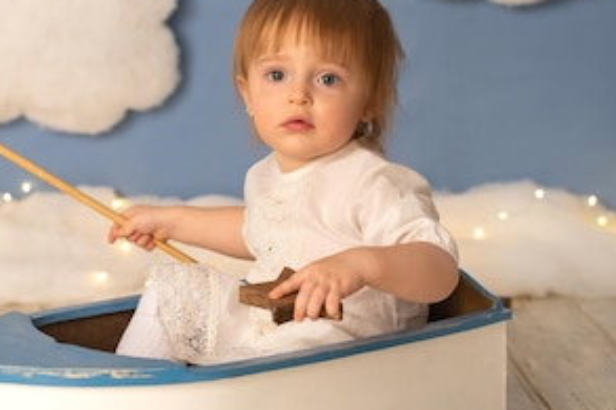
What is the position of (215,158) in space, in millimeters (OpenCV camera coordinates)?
(-126, -63, 2398)

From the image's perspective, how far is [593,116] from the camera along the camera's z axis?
7.98 feet

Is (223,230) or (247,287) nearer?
(247,287)

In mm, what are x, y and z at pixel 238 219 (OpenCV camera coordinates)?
(-72, 15, 1834)

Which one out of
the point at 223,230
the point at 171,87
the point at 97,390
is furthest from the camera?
the point at 171,87

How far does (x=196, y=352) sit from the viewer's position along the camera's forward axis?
169cm

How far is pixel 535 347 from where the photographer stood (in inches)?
84.6

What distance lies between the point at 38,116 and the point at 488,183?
24.4 inches

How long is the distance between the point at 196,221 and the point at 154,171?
553mm

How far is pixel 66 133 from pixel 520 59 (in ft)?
2.05

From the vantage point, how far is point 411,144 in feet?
7.90

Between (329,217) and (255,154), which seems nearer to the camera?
(329,217)

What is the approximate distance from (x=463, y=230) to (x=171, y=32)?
48cm

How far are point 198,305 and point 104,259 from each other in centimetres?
69

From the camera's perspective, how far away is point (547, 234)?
239cm

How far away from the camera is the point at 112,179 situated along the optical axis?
2389 millimetres

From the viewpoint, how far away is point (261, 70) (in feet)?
5.63

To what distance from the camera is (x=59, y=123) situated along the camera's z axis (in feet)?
7.72

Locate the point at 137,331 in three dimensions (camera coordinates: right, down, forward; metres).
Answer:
(-0.16, 0.12, 1.70)

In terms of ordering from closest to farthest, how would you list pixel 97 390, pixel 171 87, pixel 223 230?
pixel 97 390
pixel 223 230
pixel 171 87

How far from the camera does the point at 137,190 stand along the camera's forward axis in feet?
7.86

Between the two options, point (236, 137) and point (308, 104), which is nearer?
point (308, 104)

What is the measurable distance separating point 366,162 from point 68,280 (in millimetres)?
721
